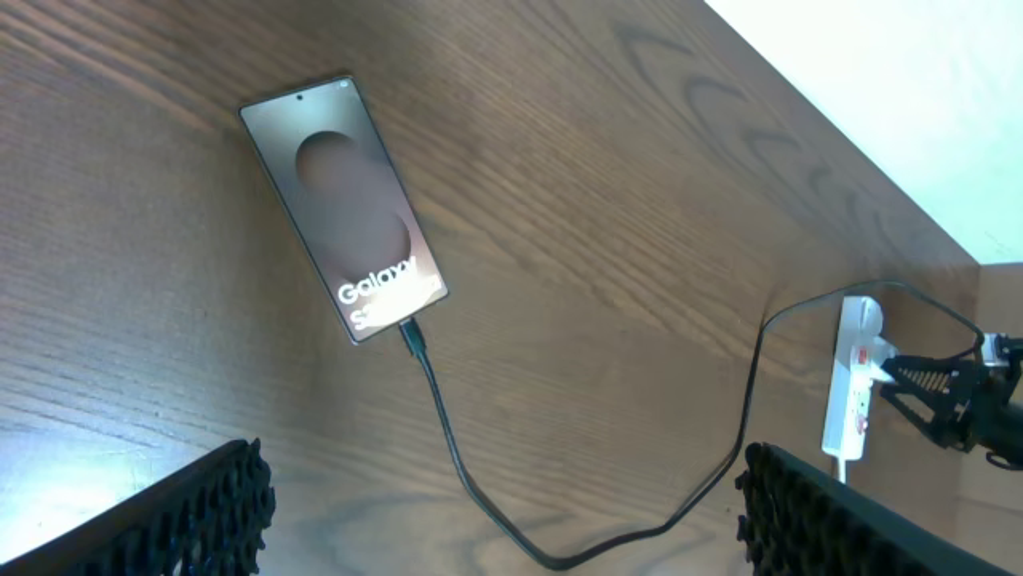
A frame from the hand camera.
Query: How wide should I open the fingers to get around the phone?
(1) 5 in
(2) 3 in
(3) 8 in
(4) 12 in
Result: 2
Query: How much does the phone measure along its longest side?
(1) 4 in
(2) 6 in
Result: 2
